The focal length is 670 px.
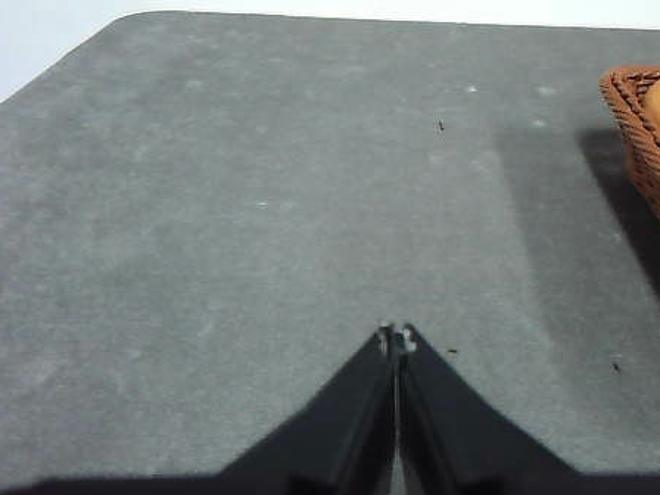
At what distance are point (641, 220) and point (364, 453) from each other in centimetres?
34.2

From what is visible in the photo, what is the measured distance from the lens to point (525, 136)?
1.560 feet

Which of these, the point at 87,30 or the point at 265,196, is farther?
the point at 87,30

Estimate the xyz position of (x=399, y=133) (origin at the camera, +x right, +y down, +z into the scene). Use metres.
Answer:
(0.050, -0.083, 0.479)

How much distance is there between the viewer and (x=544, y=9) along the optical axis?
0.686m

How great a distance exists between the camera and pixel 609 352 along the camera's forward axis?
0.294 meters

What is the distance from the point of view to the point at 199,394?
0.927 feet

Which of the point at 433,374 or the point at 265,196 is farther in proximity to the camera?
the point at 265,196

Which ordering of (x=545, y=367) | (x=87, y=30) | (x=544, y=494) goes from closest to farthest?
(x=544, y=494) < (x=545, y=367) < (x=87, y=30)

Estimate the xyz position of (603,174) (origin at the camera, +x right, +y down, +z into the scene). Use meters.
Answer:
(0.181, -0.048, 0.427)

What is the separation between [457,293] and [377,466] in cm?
23.0

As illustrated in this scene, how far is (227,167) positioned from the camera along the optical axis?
439 millimetres

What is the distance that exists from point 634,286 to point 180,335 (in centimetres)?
22.4

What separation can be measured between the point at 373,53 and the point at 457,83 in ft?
0.336

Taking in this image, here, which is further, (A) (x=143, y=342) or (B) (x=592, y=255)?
(B) (x=592, y=255)

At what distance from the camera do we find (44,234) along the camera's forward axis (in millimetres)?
379

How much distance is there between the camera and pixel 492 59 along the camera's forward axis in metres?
0.608

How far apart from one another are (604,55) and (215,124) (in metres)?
0.383

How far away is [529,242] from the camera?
1.201 feet

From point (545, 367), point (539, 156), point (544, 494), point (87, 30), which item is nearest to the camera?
point (544, 494)

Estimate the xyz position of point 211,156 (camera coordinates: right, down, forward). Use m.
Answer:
(-0.078, -0.060, 0.450)

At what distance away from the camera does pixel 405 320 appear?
316 mm

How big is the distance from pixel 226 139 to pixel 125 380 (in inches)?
8.87
